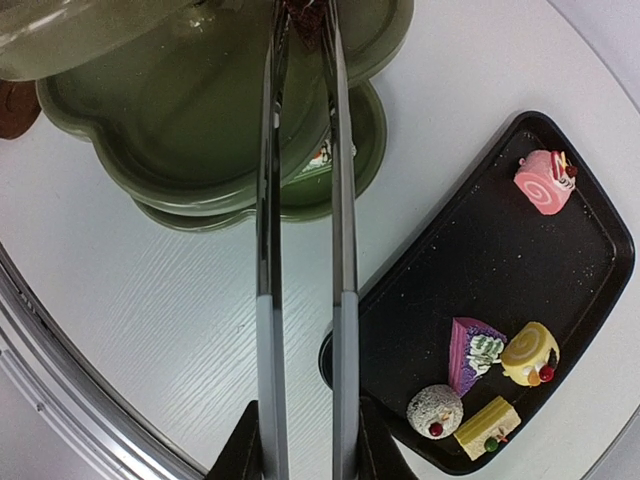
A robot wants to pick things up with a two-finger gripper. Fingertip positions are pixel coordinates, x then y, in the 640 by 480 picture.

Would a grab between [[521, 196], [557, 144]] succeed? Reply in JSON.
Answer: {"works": true}

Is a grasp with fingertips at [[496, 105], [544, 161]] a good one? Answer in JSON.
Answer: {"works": false, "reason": "finger_hits_object"}

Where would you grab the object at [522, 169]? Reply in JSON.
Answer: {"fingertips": [[514, 170], [575, 188]]}

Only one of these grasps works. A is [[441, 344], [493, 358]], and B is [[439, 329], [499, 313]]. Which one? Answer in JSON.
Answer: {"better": "A", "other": "slips"}

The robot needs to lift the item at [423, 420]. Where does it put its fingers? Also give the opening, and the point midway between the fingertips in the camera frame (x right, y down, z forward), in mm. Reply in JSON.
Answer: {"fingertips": [[429, 362], [485, 380]], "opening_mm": 71, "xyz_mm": [142, 127, 296]}

